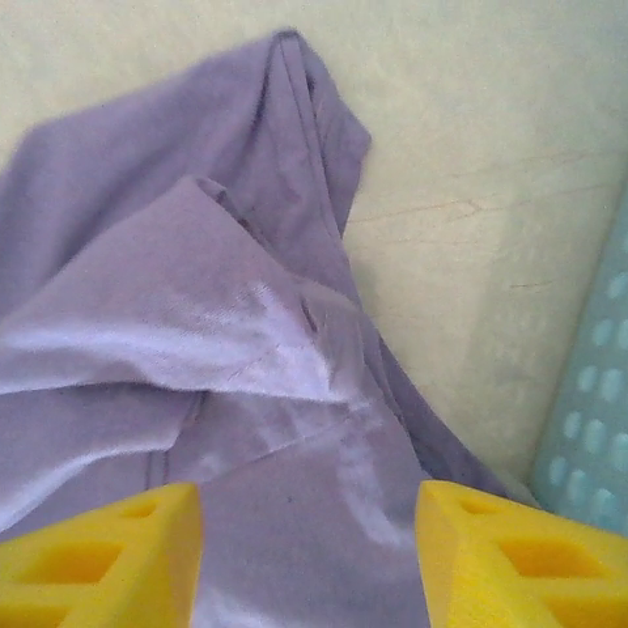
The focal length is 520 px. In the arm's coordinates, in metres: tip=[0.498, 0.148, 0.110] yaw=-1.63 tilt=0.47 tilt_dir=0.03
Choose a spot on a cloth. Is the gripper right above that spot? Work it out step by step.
Cloth: at (128, 317)
Where the gripper would land: (316, 429)
Offset right in the picture ~ -0.047 m
Offset up in the picture ~ 0.036 m
Picture right, in the arm's axes = (cos(yaw), sin(yaw)) = (cos(-1.63), sin(-1.63)) = (-0.059, -0.998)
Picture up, in the arm's axes = (-sin(yaw), cos(yaw)) = (0.998, -0.059)
Move = offset right * picture right + offset up * picture up = -0.047 * (-0.059, -0.998) + 0.036 * (0.998, -0.059) = (0.039, 0.045) m
New position = tip + move = (0.498, 0.148) + (0.039, 0.045) = (0.537, 0.193) m
Length of the move = sqrt(0.039**2 + 0.045**2) = 0.060 m
Lined up (within 0.02 m)? 0.060 >= 0.02, so no
